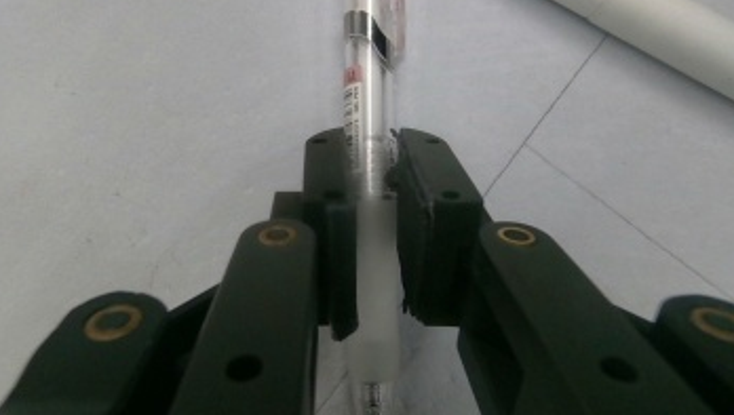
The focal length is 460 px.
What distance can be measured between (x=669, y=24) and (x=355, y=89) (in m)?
0.072

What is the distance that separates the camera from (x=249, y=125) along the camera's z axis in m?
0.109

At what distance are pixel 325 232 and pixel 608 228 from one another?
0.070 metres

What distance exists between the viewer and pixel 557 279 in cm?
6.9

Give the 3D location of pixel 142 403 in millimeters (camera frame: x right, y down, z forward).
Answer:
(-27, 24, 54)

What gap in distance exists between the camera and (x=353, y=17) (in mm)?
107

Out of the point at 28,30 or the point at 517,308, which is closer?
the point at 517,308

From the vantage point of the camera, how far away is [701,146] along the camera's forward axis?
0.369 feet

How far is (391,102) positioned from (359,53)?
0.014m

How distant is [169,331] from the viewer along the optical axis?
0.204 ft

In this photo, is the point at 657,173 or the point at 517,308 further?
the point at 657,173

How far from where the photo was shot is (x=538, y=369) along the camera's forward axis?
5.9 centimetres

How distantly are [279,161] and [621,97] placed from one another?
0.272 feet

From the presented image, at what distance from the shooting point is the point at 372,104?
0.320 feet

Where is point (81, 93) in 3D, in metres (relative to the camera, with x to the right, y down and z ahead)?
(-0.070, -0.028, 0.108)

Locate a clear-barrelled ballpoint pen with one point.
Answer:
(372, 119)

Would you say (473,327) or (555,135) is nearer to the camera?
(473,327)

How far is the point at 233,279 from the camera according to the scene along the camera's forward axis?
6.6 centimetres
